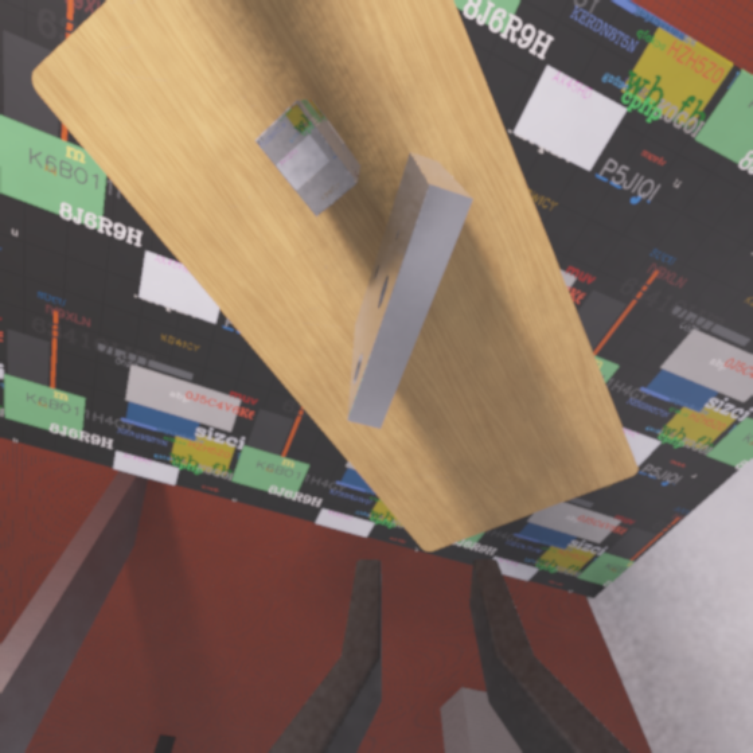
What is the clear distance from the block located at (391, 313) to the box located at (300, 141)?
About 3.6 cm.
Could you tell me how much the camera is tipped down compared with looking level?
About 58 degrees.
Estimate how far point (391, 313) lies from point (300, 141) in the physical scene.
About 12.8 cm.
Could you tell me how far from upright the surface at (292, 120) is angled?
About 90 degrees.
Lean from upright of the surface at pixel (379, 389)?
About 90 degrees.
